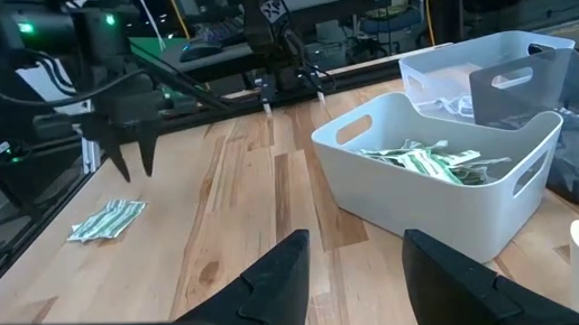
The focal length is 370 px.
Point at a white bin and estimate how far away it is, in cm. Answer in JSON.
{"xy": [470, 215], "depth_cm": 26.1}
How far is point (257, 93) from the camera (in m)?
0.782
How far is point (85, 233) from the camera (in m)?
0.455
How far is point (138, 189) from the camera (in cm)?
54.2
